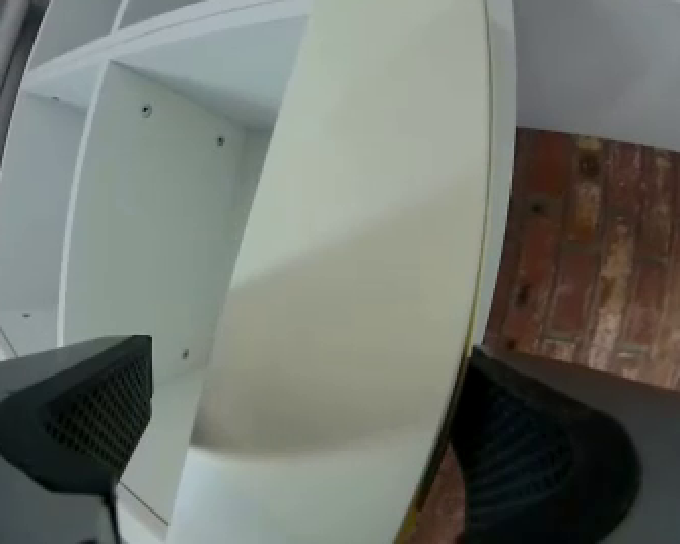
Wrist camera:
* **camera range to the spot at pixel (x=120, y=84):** 217 mm.
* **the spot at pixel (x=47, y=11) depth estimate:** 251 mm.
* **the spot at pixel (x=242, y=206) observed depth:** 437 mm.
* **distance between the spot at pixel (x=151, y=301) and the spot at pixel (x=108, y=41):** 306 mm.
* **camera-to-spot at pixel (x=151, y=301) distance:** 345 mm.
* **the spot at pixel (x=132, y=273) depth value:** 307 mm.
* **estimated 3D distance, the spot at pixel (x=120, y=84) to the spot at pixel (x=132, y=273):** 211 mm.
